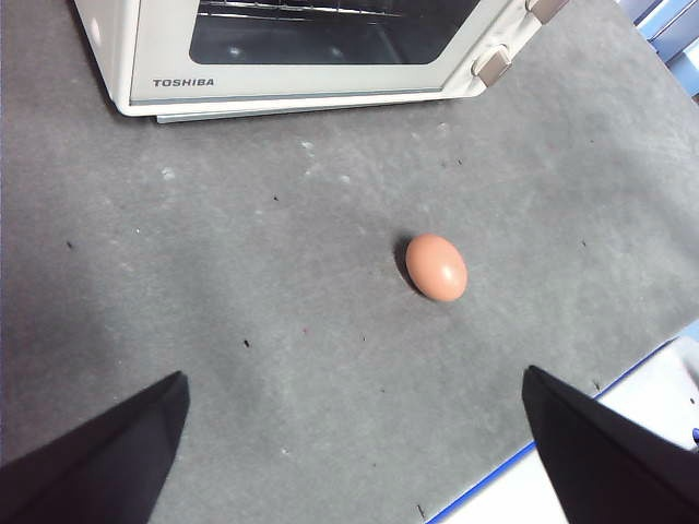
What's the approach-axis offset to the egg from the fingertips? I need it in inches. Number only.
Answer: 10.3
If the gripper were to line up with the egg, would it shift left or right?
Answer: right
